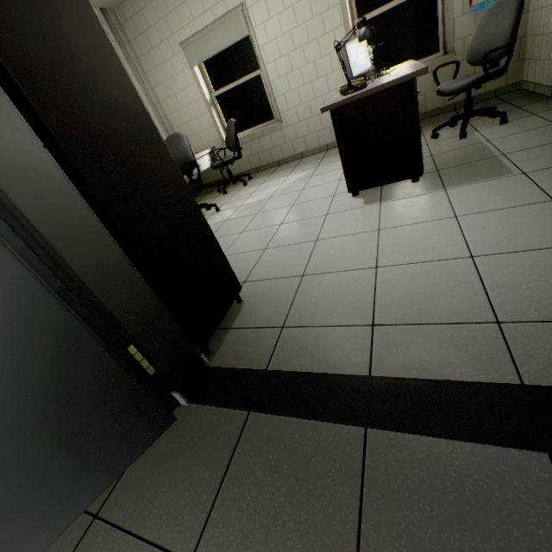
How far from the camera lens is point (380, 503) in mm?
820

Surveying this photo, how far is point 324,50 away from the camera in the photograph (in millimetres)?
4301

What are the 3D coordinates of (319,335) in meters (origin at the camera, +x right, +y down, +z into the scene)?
(0.23, 0.31, 1.45)

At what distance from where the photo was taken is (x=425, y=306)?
1356mm

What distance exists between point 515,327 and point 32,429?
1.82 meters

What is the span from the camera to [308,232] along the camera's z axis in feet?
8.30

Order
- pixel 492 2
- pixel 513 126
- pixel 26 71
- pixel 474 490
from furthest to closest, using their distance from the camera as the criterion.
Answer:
pixel 492 2, pixel 513 126, pixel 26 71, pixel 474 490

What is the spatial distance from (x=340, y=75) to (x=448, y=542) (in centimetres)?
543

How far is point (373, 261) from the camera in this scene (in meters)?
1.81

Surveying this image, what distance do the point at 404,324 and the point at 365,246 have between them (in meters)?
0.82

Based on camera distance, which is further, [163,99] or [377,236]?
[163,99]

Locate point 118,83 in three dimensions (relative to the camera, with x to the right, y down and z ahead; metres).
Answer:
(-0.71, -0.87, 1.24)

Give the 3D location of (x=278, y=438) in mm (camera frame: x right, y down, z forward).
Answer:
(8, 639, 1085)

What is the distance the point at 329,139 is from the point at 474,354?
4853 millimetres

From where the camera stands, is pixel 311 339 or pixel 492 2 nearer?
pixel 311 339

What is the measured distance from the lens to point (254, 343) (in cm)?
158

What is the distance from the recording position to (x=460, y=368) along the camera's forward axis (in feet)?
3.46

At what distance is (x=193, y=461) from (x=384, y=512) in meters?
0.74

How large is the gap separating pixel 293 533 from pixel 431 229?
71.1 inches

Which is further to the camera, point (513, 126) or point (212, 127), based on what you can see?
point (212, 127)

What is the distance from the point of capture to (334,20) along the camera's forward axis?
4.06 metres

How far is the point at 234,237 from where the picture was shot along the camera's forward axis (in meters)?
3.11

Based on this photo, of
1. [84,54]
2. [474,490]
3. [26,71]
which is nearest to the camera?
[474,490]
